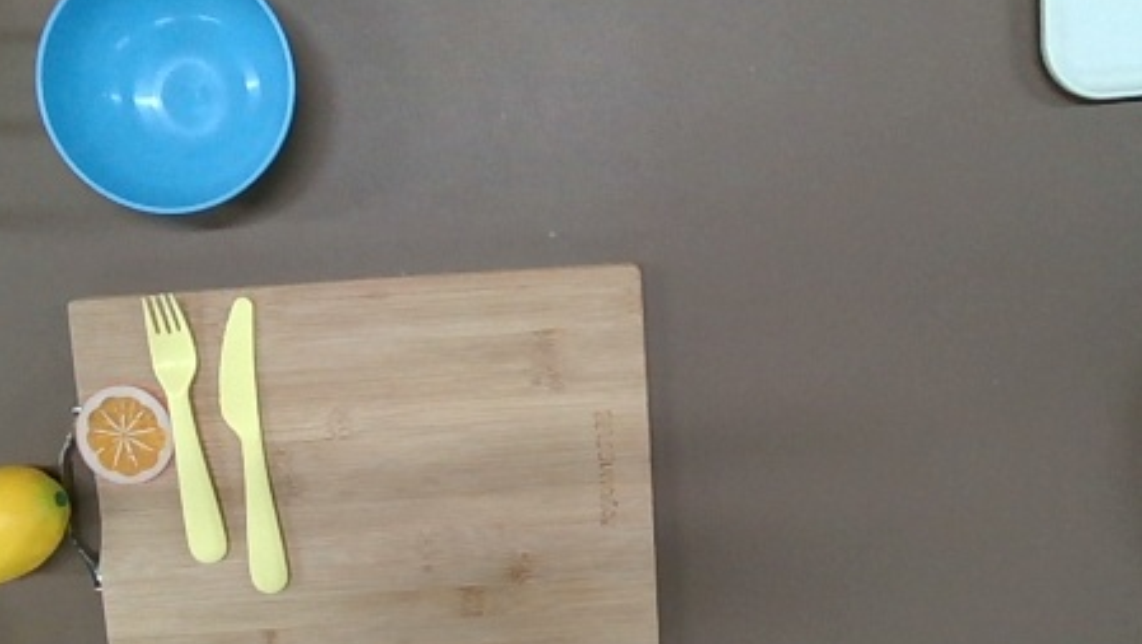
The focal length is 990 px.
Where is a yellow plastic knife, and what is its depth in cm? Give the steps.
Position in the image: (235, 383)
Edge pixels: (231, 312), (268, 592)
Size in the image = sqrt((268 - 231)**2 + (592 - 312)**2) = 282 px
Real size ~ 16.6 cm
Distance from the camera = focal length * real size / size in the image = 990 * 16.6 / 282 = 58.3 cm
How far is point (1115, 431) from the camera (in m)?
0.587
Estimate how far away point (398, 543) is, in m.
0.580
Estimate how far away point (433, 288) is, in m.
0.562
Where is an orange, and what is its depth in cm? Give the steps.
Position in the image: (123, 428)
Edge pixels: (77, 435), (171, 435)
Size in the image = 171 - 77 = 94 px
Real size ~ 5.5 cm
Distance from the camera = focal length * real size / size in the image = 990 * 5.5 / 94 = 57.9 cm
